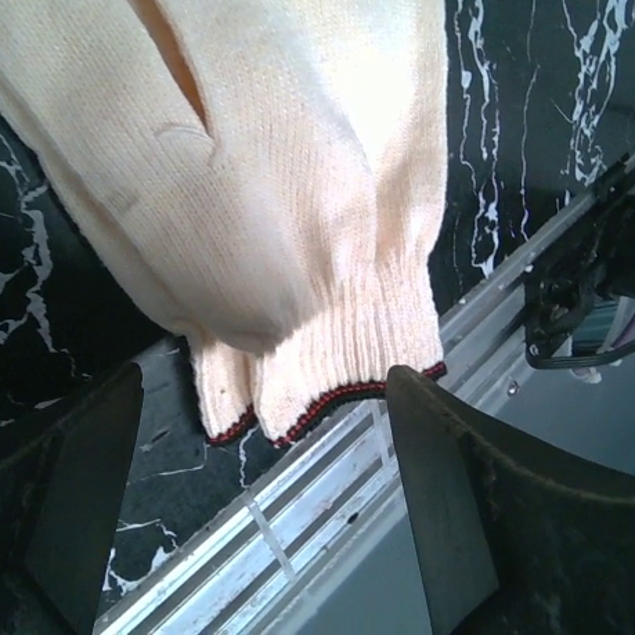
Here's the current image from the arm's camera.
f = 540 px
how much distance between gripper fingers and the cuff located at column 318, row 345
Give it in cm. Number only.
3.1
